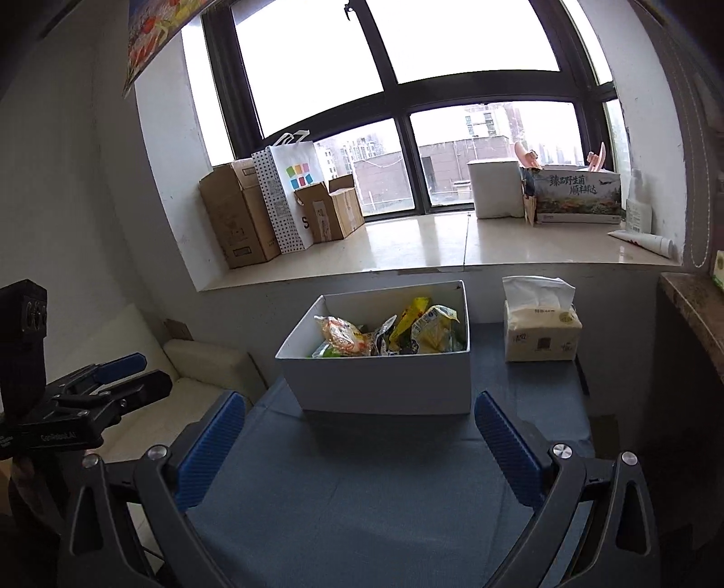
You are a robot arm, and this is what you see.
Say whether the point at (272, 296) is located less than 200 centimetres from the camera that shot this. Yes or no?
yes
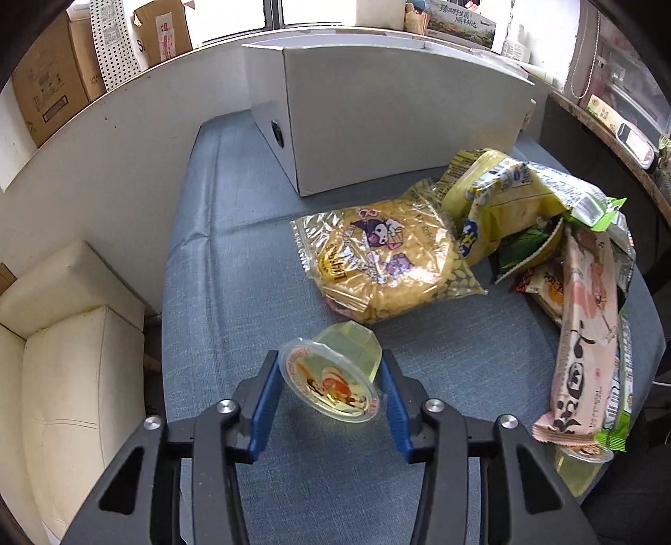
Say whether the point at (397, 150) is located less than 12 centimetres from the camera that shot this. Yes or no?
no
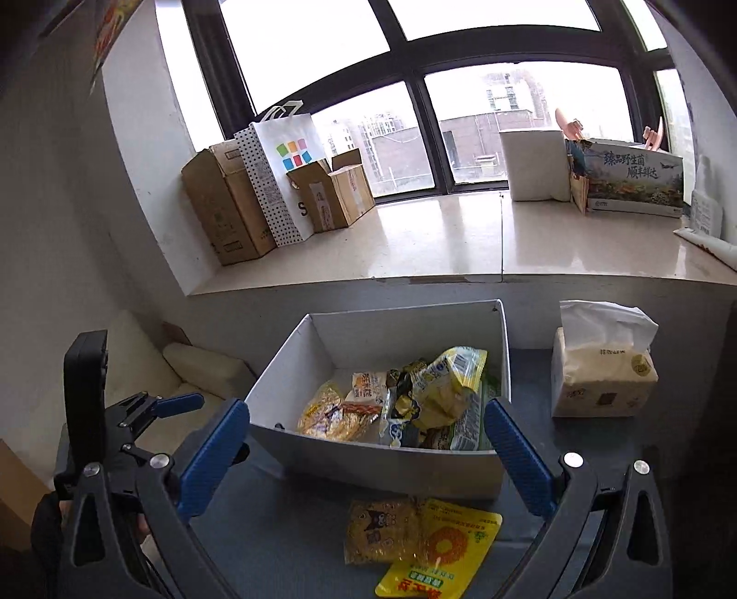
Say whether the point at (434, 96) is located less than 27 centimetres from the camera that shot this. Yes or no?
no
